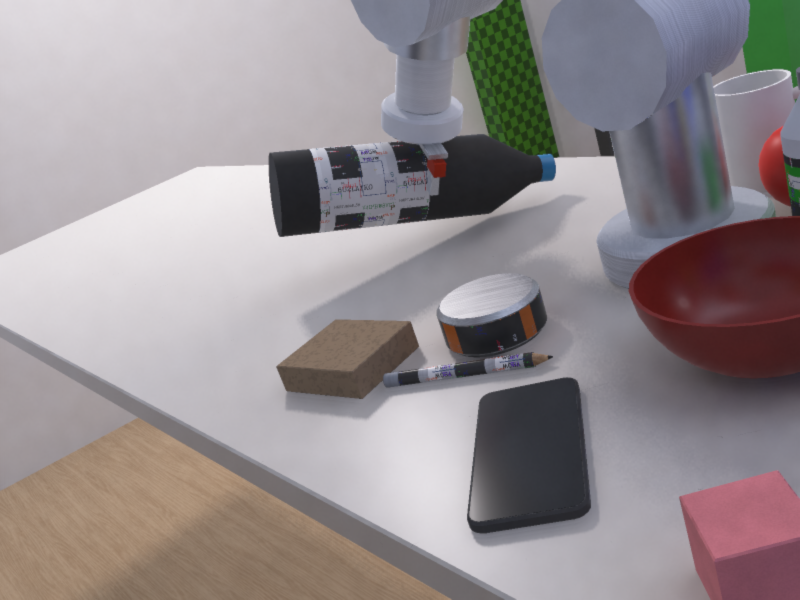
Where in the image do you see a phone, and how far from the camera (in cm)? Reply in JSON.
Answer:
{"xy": [529, 458], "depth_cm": 51.1}

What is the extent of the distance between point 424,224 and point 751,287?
488mm

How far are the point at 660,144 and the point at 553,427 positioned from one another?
24.6 centimetres

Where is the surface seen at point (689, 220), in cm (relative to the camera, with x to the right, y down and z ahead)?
(22.4, -6.2, 66.3)

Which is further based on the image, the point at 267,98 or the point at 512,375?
the point at 267,98

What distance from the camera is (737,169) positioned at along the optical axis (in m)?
0.80

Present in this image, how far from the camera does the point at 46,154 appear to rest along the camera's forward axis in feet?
8.80

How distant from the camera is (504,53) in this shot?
340.6 centimetres

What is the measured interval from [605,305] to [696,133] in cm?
14.7

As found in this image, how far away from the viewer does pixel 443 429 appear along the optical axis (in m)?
0.59

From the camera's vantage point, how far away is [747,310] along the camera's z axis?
1.935 feet

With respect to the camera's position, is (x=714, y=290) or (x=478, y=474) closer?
(x=478, y=474)

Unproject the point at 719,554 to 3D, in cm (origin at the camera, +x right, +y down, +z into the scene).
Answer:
(12.9, 10.3, 34.6)

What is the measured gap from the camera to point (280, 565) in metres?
1.96

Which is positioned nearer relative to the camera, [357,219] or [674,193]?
[674,193]

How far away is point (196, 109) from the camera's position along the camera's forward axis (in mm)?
2895

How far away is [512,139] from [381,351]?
2926 millimetres

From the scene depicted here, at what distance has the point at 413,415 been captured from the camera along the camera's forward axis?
0.62 meters

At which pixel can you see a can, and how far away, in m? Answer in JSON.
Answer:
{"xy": [492, 315], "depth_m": 0.649}
